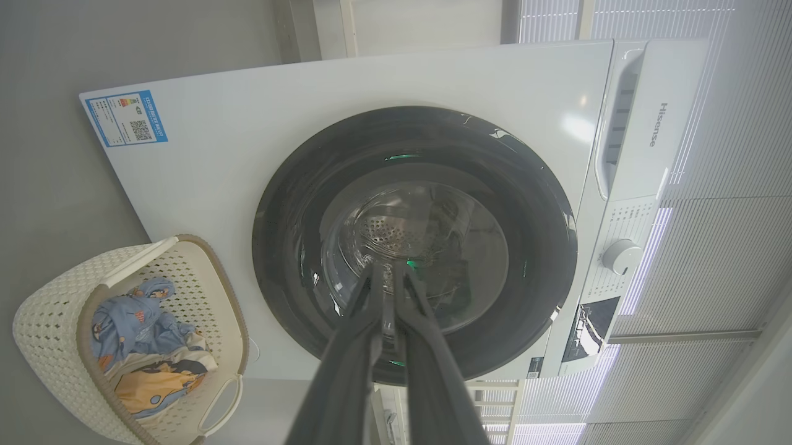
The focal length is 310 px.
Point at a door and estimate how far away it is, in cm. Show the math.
Pixel: (284, 248)
Edges: (255, 215), (573, 259)
Apparent size = √((573 - 255)² + (259 - 215)²) = 321 px
Real size ≈ 43.4 cm
Distance from the camera = focal length × real size / apparent size = 310 × 43.4 / 321 = 41.9 cm
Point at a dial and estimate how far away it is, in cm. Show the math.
Pixel: (620, 256)
Edges: (612, 271), (632, 241)
Apparent size = √((632 - 612)² + (271 - 241)²) = 36 px
Real size ≈ 5.1 cm
Distance from the camera = focal length × real size / apparent size = 310 × 5.1 / 36 = 43.9 cm
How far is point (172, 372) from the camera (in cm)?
44.3
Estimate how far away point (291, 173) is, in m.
0.378
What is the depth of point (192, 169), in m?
0.418
